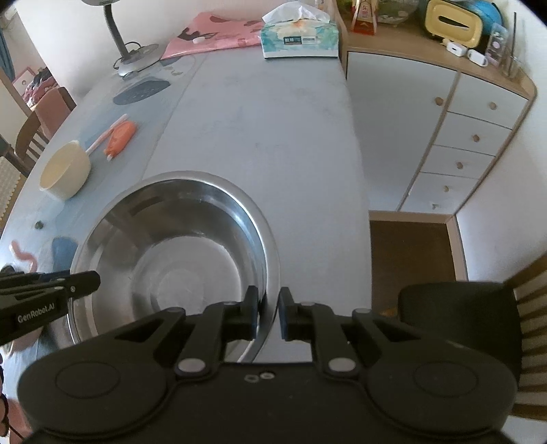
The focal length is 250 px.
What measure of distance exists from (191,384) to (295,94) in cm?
43.7

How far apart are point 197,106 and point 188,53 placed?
31.4cm

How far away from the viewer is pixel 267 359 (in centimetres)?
21.8

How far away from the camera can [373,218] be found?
3.462ft

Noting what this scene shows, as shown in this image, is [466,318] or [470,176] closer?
[466,318]

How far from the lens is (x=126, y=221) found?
19.1cm

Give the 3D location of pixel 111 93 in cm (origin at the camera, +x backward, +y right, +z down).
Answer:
(-53.2, -44.0, -39.1)

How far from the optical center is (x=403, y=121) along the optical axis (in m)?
0.58

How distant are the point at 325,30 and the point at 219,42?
29.8 cm

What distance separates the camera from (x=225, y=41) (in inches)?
20.24

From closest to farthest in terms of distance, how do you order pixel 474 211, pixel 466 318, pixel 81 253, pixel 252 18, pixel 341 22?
pixel 81 253 < pixel 341 22 < pixel 466 318 < pixel 252 18 < pixel 474 211

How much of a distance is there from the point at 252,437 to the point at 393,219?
1138 mm

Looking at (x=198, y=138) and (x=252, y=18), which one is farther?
(x=252, y=18)

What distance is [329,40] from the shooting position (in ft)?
1.28

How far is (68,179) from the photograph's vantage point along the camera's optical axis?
32.1 centimetres

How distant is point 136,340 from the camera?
0.232 feet

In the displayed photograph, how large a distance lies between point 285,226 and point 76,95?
1.32 m

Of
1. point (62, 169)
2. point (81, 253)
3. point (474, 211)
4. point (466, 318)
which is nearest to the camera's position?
point (81, 253)

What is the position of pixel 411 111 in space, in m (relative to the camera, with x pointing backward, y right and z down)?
(-0.537, 0.376, -0.319)

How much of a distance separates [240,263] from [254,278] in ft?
0.07

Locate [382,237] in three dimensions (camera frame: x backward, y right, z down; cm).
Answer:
(-103.8, 49.9, 1.8)

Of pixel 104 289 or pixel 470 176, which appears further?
pixel 470 176

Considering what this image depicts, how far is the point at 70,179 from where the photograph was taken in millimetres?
324
